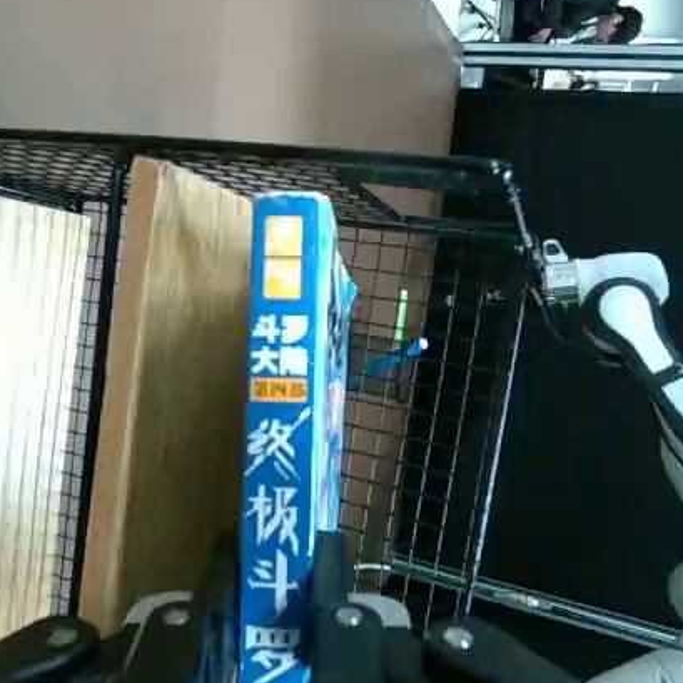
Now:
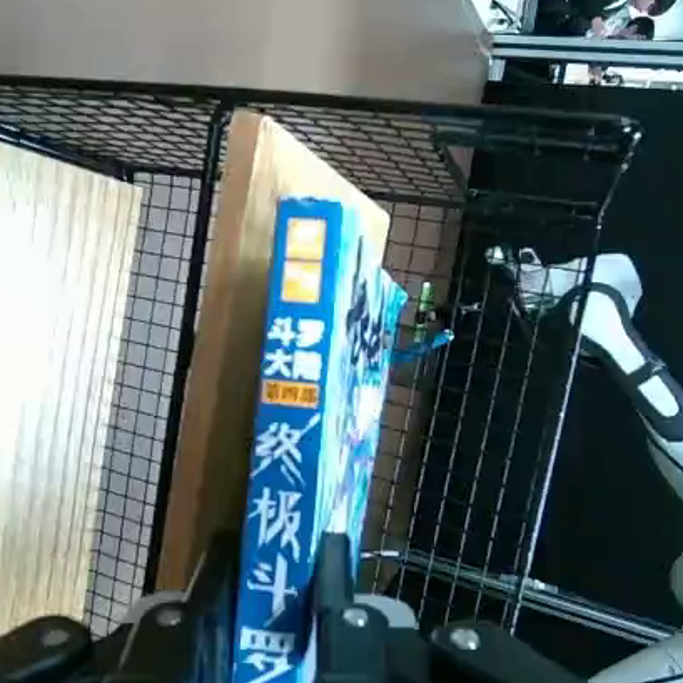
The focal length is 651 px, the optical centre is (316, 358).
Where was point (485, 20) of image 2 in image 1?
[455, 31]
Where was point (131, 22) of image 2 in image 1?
[73, 55]
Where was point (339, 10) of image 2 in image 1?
[297, 30]
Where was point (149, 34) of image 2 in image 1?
[93, 65]
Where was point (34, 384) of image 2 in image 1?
out of view
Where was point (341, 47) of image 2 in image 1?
[300, 65]
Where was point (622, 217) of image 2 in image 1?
[597, 220]
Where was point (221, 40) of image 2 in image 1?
[170, 67]
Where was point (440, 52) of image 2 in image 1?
[408, 63]
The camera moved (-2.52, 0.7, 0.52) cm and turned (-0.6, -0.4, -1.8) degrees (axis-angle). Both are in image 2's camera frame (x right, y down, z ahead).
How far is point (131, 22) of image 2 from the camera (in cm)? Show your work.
In image 1: (73, 55)
Lens distortion: small
Corrected for the turn = (73, 55) rotated by (0.6, 0.4, 1.8) degrees = (87, 40)
Shift in x = 87 - 131 = -44 px
Pixels from centre = 87 - 316 = -229 px
Depth = (focal length · move right - pixels from centre · move ahead) / shift = (651 · (-2.52) - (-229) · 0.52) / (-44) = (-1640.52 - (-119.08)) / (-44) = -1521.44 / (-44) = 34.6 cm
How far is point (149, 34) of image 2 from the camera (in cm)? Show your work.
In image 1: (93, 65)
Lens distortion: small
Corrected for the turn = (93, 65) rotated by (0.6, 0.4, 1.8) degrees = (106, 51)
Shift in x = 106 - 149 = -43 px
Pixels from centre = 106 - 316 = -210 px
Depth = (focal length · move right - pixels from centre · move ahead) / shift = (651 · (-2.52) - (-210) · 0.52) / (-43) = (-1640.52 - (-109.2)) / (-43) = -1531.32 / (-43) = 35.6 cm
